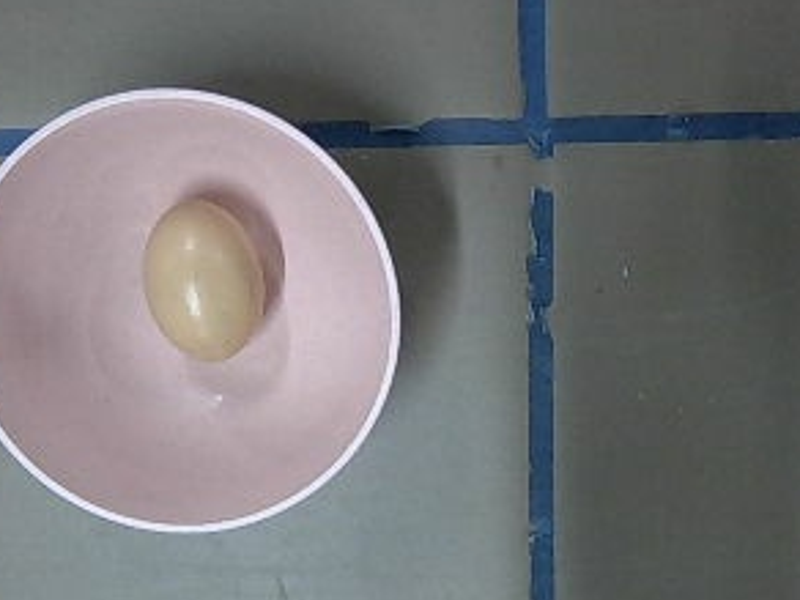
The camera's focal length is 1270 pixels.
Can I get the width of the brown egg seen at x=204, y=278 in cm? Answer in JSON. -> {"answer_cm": 4.2}
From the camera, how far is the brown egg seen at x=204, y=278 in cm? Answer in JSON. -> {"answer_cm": 45.4}
